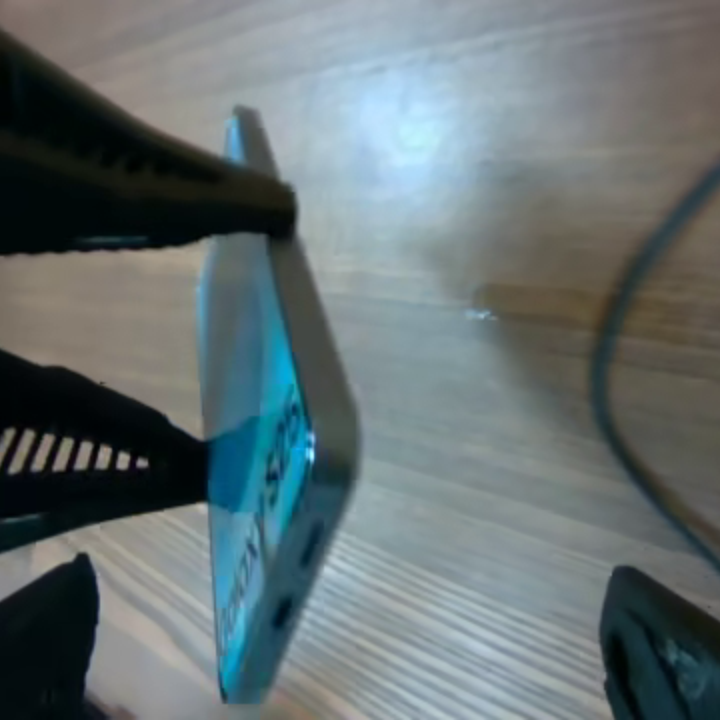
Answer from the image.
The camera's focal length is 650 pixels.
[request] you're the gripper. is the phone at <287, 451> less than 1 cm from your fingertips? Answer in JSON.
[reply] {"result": false}
